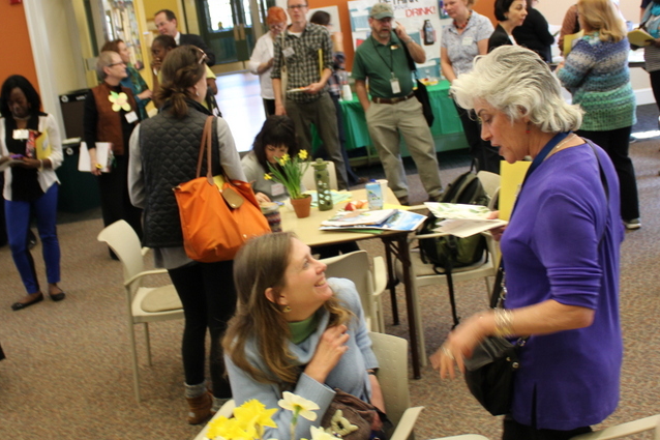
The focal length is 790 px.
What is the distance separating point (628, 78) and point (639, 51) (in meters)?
3.81

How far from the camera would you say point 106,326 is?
15.8ft

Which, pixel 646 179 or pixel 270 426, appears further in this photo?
pixel 646 179

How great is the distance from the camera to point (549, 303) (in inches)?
65.1

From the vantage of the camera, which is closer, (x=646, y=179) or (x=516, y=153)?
(x=516, y=153)

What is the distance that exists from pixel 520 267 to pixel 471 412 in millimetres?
1642

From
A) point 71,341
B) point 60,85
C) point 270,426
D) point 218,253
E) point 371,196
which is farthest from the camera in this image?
point 60,85

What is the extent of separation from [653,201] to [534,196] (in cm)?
448

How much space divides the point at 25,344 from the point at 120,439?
61.2 inches

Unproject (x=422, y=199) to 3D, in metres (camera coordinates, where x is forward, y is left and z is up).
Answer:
(6.55, -0.76, 0.17)

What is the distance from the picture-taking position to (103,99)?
5.37 metres

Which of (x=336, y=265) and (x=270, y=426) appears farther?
(x=336, y=265)

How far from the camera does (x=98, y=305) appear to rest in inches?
204

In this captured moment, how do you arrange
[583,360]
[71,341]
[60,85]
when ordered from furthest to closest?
[60,85] > [71,341] > [583,360]

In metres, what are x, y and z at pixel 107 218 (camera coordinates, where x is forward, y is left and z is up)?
(5.83, 1.66, 0.01)

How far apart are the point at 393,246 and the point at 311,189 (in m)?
0.96

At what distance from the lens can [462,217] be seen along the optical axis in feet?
8.48

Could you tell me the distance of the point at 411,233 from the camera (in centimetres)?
340

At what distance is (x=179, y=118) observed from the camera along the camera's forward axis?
121 inches

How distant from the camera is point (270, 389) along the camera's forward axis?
2020mm

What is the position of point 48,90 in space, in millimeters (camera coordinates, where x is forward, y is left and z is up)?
(8414, 3055, 1400)

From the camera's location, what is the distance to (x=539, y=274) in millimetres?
1733

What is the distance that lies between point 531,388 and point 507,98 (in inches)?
25.2
